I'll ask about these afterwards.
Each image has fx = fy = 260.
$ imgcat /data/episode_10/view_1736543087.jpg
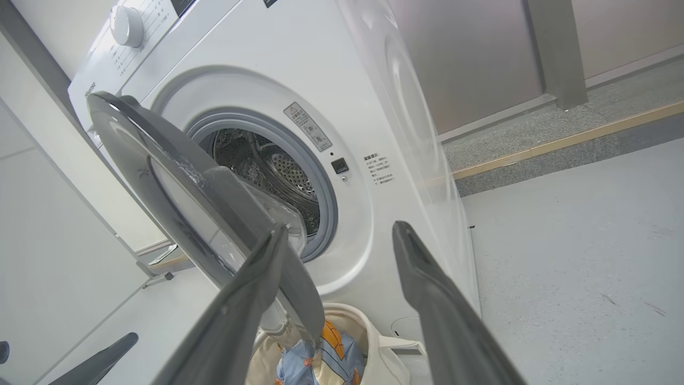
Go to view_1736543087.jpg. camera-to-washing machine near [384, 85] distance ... 0.377 m.
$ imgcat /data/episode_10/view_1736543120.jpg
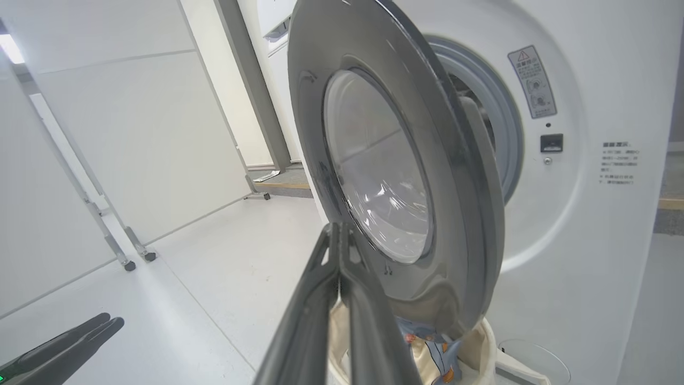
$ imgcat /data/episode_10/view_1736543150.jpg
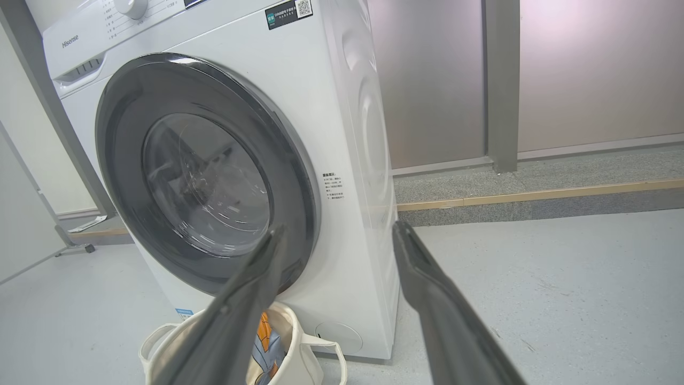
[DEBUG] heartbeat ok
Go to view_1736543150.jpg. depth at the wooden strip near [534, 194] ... 0.982 m.
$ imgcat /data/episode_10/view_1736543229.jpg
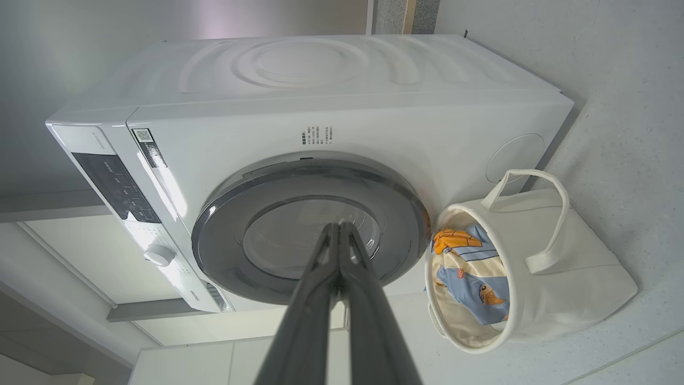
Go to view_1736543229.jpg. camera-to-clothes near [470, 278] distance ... 0.463 m.
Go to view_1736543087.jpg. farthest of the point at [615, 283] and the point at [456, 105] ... The point at [456, 105].
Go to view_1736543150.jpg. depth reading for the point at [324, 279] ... 0.531 m.
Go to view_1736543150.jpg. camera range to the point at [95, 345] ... 0.893 m.
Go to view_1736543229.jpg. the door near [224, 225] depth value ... 0.474 m.
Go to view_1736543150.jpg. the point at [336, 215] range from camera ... 0.464 m.
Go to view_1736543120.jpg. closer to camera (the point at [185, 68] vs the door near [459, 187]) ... The door near [459, 187].
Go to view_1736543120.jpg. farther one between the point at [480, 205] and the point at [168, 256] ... The point at [168, 256].
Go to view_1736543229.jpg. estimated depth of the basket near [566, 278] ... 0.362 m.
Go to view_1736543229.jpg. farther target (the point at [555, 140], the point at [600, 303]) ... The point at [555, 140].
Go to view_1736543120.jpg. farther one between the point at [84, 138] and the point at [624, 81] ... The point at [84, 138].
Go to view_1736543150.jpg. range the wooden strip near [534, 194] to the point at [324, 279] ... 0.909 m.
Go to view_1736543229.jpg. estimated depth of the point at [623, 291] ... 0.358 m.
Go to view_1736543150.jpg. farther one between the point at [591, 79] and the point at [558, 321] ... The point at [591, 79].
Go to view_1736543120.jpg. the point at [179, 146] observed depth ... 1.875 m.
